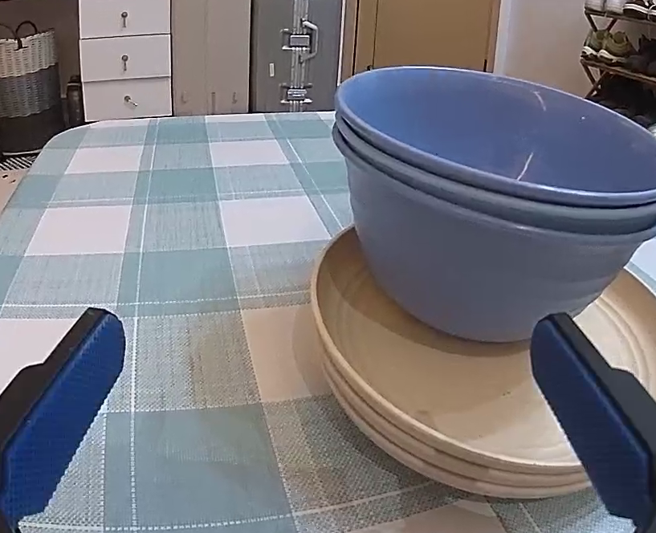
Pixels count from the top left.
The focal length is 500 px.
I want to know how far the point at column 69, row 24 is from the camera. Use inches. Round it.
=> Close to 76 inches.
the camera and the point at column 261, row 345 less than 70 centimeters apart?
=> yes
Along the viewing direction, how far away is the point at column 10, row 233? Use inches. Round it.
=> It's roughly 15 inches from the lens.
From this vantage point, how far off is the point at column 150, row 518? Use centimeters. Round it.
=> 19 centimeters from the camera.
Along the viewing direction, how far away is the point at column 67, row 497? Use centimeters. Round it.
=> It's about 19 centimeters away.
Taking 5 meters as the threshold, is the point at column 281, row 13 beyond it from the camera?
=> no
